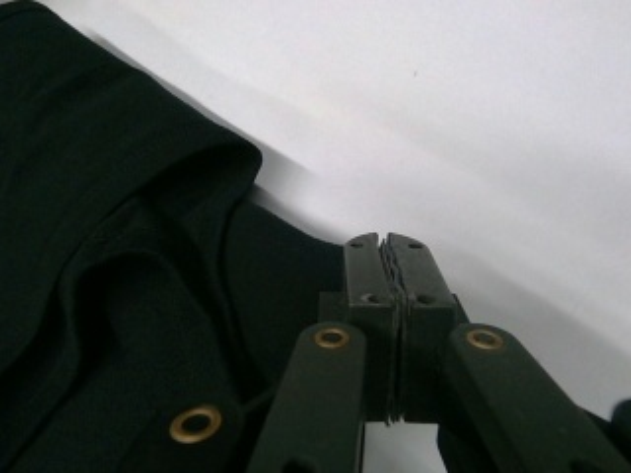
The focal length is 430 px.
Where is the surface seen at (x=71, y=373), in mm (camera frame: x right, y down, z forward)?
(-95, 53, 172)

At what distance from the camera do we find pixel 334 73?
0.666 feet

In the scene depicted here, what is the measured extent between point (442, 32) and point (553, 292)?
130 mm

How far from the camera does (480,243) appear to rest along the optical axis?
0.148 m

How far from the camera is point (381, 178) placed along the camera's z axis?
171mm

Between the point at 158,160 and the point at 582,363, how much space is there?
0.179 meters

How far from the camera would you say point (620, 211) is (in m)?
0.138

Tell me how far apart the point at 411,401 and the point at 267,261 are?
10.4cm

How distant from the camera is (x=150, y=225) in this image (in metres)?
0.184

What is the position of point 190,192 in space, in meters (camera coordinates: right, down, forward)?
(-0.055, -0.020, 0.194)

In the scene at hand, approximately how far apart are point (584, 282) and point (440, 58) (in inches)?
4.53

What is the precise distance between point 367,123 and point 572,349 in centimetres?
11.6

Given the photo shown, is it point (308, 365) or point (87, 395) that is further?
point (87, 395)

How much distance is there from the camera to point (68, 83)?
235mm

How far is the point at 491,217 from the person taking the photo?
15.0 cm

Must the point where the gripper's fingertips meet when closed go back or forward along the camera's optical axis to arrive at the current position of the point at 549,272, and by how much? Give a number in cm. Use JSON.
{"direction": "forward", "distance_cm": 2.5}

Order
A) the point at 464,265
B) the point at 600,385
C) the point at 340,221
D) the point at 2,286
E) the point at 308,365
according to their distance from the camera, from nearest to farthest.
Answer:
the point at 308,365 → the point at 600,385 → the point at 464,265 → the point at 340,221 → the point at 2,286

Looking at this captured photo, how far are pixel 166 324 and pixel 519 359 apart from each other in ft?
0.454

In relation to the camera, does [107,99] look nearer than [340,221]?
No

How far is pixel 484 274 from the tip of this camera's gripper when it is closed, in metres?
0.053

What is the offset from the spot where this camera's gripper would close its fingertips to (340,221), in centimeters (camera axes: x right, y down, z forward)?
(-0.5, -1.2, 5.6)

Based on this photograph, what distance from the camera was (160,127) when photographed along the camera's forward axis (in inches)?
7.99

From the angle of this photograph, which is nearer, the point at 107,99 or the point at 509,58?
the point at 509,58

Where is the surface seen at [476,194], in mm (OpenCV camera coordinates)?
(60, -16, 156)

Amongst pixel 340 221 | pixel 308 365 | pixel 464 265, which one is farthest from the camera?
pixel 340 221

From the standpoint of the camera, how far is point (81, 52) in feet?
0.805

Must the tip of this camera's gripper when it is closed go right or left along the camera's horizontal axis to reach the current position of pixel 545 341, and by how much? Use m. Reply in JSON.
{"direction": "right", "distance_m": 0.056}
